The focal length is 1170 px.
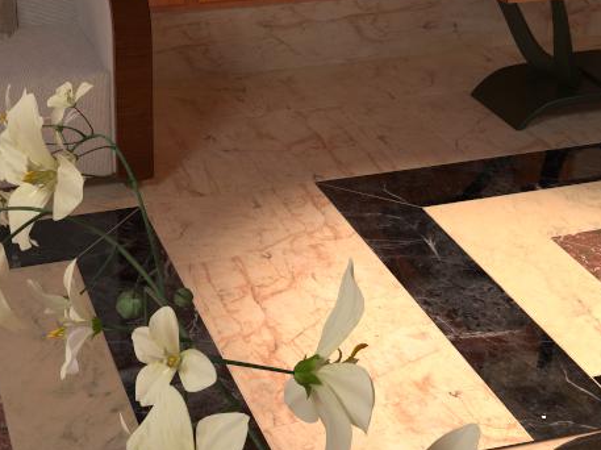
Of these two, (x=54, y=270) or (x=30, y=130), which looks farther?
(x=54, y=270)

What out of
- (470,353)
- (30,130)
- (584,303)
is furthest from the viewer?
(584,303)

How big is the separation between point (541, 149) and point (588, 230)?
0.51m

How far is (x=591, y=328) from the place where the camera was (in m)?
2.74

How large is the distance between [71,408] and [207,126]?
1.43 metres

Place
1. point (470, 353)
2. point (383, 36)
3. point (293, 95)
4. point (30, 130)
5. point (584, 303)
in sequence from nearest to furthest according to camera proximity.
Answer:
point (30, 130) < point (470, 353) < point (584, 303) < point (293, 95) < point (383, 36)

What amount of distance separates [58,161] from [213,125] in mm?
2688

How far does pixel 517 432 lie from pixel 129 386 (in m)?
0.79

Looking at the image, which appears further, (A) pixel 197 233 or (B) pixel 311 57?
(B) pixel 311 57

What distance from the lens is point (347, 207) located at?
321 centimetres

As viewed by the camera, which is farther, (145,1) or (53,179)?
(145,1)

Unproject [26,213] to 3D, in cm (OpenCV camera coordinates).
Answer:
(-24, -1, 101)

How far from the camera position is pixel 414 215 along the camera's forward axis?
3184 millimetres

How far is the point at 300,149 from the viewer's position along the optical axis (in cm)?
352

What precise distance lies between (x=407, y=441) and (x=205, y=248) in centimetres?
85

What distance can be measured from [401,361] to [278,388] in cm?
29

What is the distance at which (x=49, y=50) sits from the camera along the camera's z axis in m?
3.10

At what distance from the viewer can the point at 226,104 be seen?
150 inches

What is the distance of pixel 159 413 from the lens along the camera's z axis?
30.0 inches

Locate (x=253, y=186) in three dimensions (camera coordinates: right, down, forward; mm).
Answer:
(-134, -110, 3298)

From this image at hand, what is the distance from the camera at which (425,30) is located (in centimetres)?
426

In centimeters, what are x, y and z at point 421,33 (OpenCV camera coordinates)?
(45, -70, 426)

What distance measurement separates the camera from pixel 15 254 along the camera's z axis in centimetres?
292
